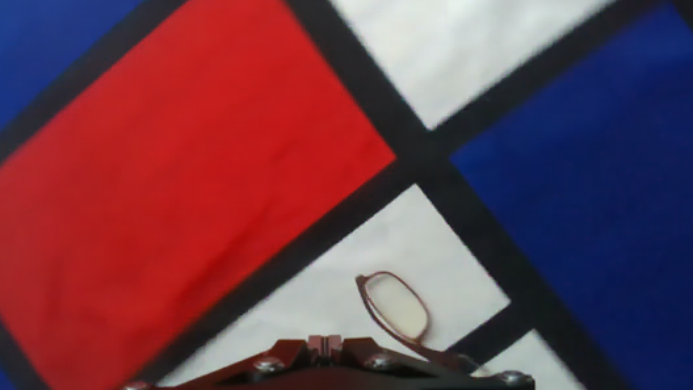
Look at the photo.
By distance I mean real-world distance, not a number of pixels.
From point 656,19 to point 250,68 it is 25.1 cm.
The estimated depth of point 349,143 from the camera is 38.5 cm.
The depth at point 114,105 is 40.4 cm.
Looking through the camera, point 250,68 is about 39.0 cm away.
